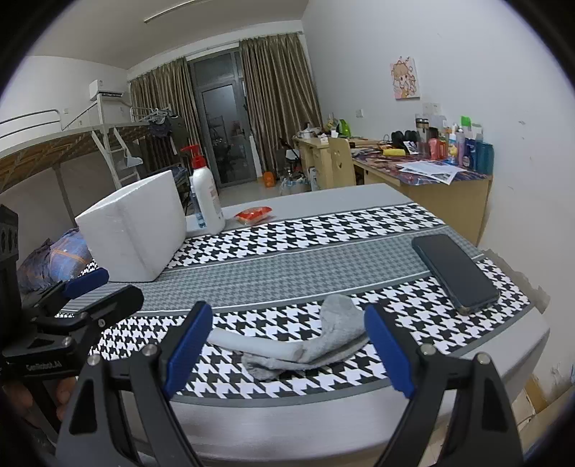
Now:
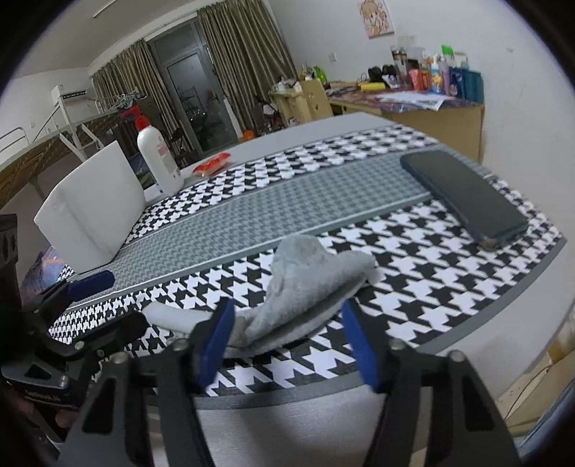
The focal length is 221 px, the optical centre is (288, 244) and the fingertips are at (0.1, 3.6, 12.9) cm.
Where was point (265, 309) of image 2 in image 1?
[323, 340]
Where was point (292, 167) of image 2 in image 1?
[327, 234]
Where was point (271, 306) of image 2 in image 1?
[328, 339]
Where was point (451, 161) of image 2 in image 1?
[450, 244]
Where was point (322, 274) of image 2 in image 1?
[357, 323]
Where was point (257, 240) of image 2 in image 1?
[303, 293]
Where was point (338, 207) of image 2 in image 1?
[364, 276]
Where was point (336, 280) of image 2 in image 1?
[365, 327]
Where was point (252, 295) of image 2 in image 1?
[303, 332]
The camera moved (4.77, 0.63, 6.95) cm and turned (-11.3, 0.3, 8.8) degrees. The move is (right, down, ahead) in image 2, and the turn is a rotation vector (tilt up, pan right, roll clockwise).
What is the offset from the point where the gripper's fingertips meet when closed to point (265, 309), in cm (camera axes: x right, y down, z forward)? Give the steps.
In image 1: (323, 340)
Lens distortion: too large to triangulate
Depth ≈ 11.7 cm
Right of the camera = (x − centre x) × depth ÷ focal length = (265 − 288) × 11.7 ÷ 221 = -1.2 cm
Down from the camera = (y − centre y) × depth ÷ focal length = (309 − 244) × 11.7 ÷ 221 = 3.4 cm
Offset = (right, down, depth) − fingertips = (-1.2, 3.4, 11.7) − (0.1, 3.6, 12.9) = (-1.3, -0.2, -1.2) cm
Between the fingers? yes
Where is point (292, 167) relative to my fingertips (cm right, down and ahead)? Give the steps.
In image 1: (327, 234)
Lens distortion: small
With the camera's turn undone = (327, 234) rotated by (11.3, -0.3, -8.8) degrees = (322, 184)
Shift in x = 322 − 292 = 30 px
Pixels from centre = 322 − 288 = 34 px
Depth = (focal length × move right − pixels from centre × move ahead) ÷ shift = (221 × 4.77 − 34 × 6.95) ÷ 30 = (1054.17 − 236.3) ÷ 30 = 817.87 ÷ 30 = 27.3 cm
Right of the camera ≈ 0.6 cm
Down from the camera ≈ -10.0 cm
Offset = (right, down, depth) − fingertips = (0.6, -10.0, 27.3) − (0.1, 3.6, 12.9) = (0.5, -13.6, 14.4) cm
Between the fingers? no
